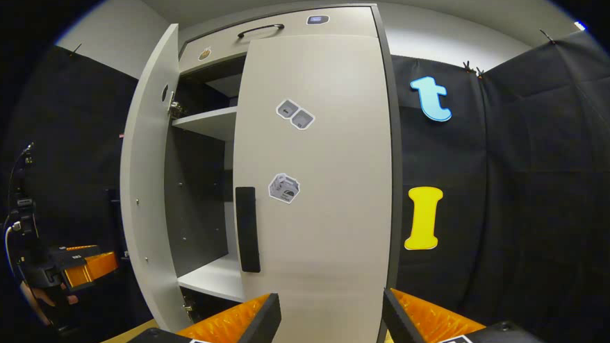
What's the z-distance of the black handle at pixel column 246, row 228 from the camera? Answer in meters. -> 0.310
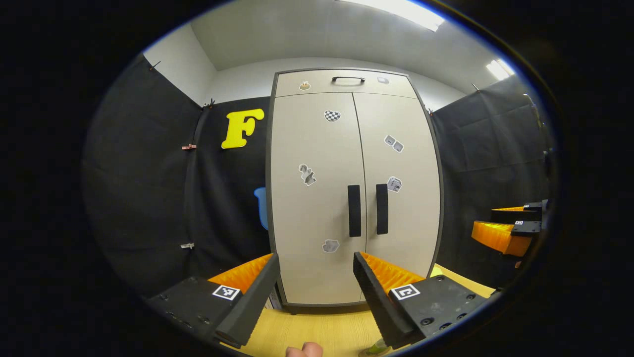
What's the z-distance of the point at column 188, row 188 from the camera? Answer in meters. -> 0.702
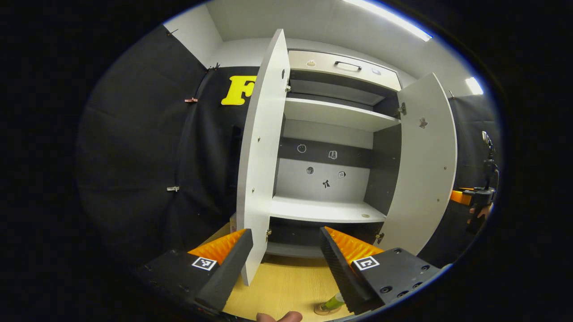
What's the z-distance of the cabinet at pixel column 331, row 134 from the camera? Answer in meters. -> 0.707
